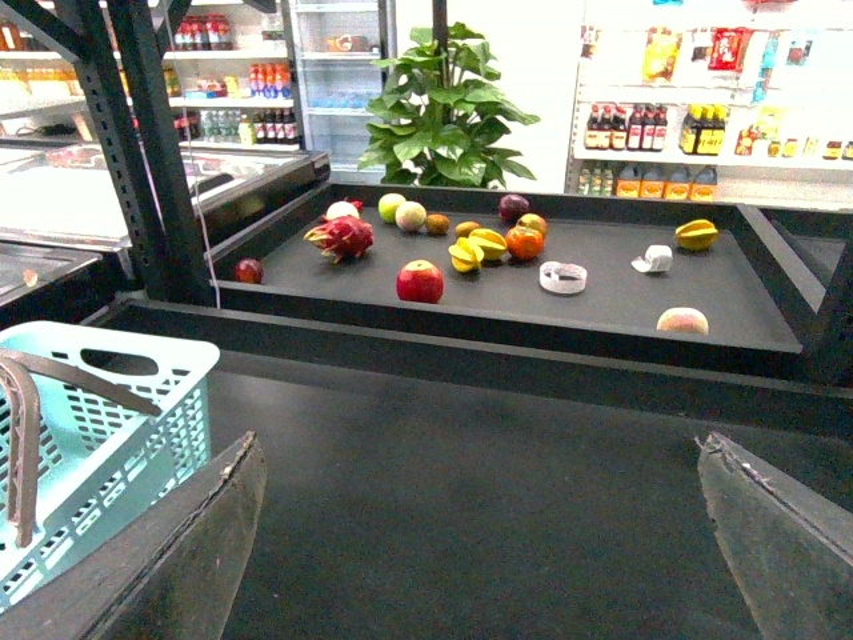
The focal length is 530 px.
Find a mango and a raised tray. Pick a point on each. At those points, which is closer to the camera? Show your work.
Mango: at (695, 235), depth ≈ 123.7 cm
Raised tray: at (599, 300), depth ≈ 105.5 cm
Depths: 105.5 < 123.7
Closer: raised tray
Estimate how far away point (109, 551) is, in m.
0.067
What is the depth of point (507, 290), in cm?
109.9
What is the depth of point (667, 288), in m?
1.097
